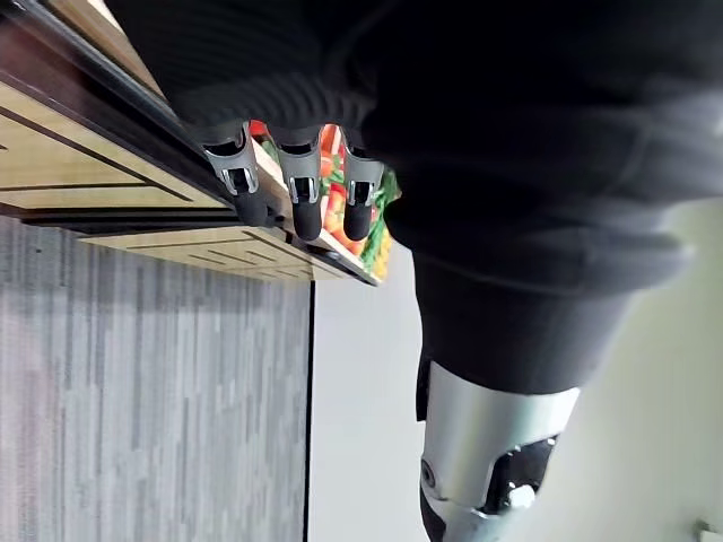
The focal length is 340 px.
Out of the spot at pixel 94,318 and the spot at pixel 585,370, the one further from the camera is the spot at pixel 94,318.
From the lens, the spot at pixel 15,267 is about 66.1 cm away.
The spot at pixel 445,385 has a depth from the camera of 8.2 cm.
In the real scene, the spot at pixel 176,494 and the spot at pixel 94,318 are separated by 64.2 cm, point to point.
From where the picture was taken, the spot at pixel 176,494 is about 107.9 cm away.
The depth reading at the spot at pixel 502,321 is 6.3 cm.
